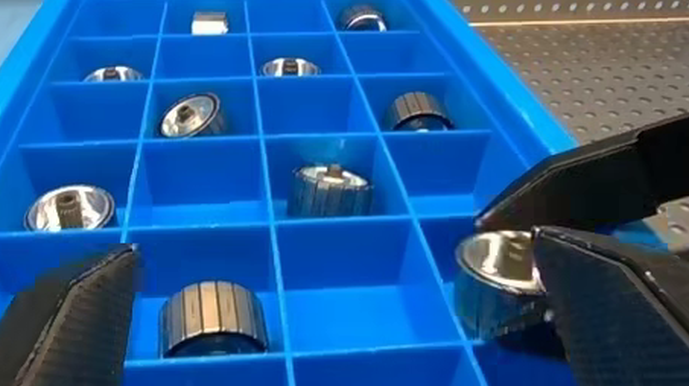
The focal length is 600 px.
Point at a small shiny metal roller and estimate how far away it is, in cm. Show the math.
Position in the image: (212, 318)
Edges: (160, 321), (262, 315)
Size in the image = sqrt((262 - 160)^2 + (321 - 315)^2) = 102 px
True size ≈ 3.2 cm
Depth = focal length * true size / size in the image = 600 * 3.2 / 102 = 18.8 cm
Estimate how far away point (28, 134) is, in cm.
25.2
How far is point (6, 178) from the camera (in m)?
0.23
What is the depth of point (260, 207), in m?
0.27
